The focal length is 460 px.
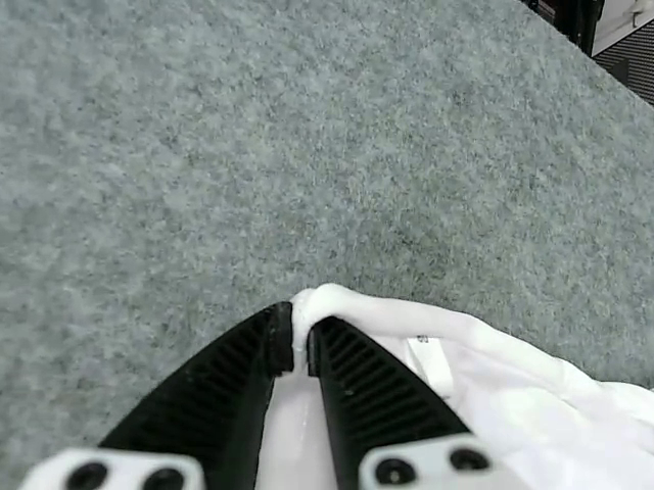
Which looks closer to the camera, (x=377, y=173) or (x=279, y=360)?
(x=279, y=360)

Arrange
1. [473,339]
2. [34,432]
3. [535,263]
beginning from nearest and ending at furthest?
1. [34,432]
2. [473,339]
3. [535,263]

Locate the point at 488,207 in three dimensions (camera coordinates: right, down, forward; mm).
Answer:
(68, -12, 182)

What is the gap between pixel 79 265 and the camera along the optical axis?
129 millimetres

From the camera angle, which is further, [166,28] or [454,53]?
[454,53]

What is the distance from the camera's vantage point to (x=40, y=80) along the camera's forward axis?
0.454ft

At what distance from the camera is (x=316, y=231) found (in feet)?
0.508

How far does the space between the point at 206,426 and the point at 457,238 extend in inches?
4.65

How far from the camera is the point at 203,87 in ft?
0.510

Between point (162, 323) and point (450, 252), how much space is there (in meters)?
0.102

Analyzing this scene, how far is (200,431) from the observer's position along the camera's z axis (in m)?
0.085

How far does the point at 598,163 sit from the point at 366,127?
0.114 meters

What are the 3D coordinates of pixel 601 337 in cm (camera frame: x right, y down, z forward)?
(11.1, 3.8, 18.1)

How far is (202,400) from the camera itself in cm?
9.3

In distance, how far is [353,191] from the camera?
0.537 feet

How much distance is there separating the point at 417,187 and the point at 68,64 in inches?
4.81

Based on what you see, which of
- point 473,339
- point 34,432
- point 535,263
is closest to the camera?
point 34,432

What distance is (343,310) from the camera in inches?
5.32

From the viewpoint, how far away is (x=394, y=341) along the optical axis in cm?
14.4

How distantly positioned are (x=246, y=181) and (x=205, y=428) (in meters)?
0.085

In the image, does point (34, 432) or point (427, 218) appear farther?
point (427, 218)

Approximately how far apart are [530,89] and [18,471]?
22.9 centimetres

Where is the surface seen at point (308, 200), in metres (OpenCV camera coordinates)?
(-0.002, -0.013, 0.157)
